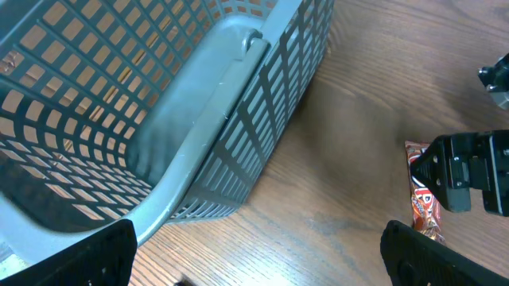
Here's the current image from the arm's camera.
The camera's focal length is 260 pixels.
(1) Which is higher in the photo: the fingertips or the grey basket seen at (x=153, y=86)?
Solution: In the photo, the grey basket seen at (x=153, y=86) appears higher than the fingertips.
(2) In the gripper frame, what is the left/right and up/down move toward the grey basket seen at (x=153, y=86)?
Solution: Shift 17.8 centimeters to the left and 3.4 centimeters down.
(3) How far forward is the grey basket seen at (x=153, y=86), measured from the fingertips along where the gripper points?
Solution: 36.9 centimeters.
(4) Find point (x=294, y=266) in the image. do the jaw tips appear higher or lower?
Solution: In the image, the jaw tips appear higher than point (x=294, y=266).
